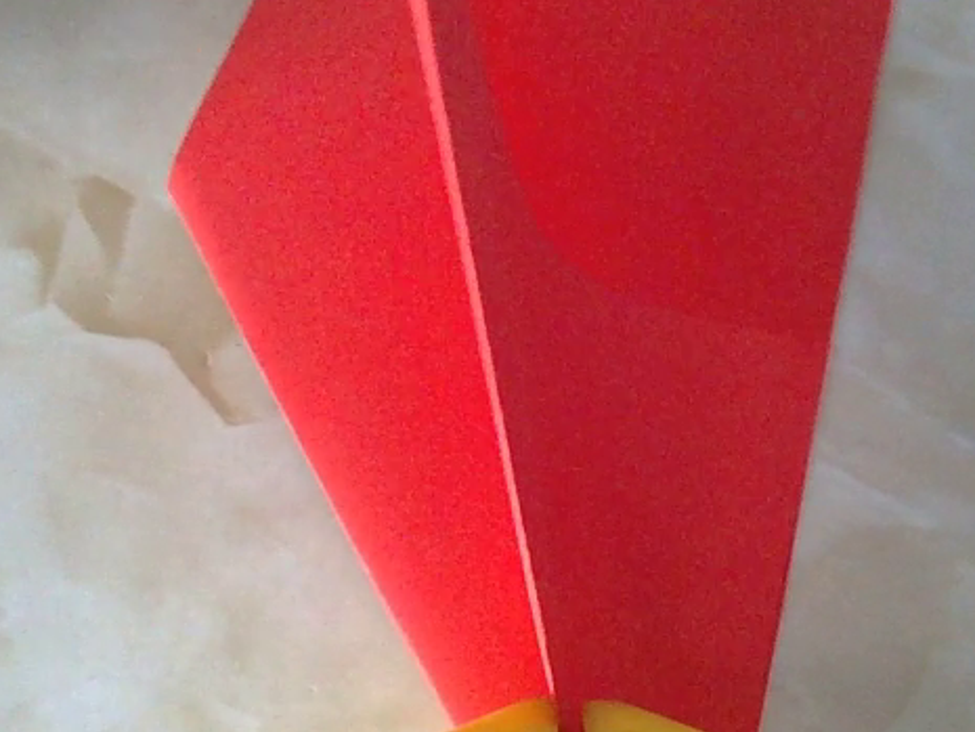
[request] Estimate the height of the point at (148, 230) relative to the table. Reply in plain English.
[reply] Relative to the table, the height of the point at (148, 230) is 0.0 cm.
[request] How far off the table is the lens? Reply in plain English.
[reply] The camera is 10.8 cm above the table.
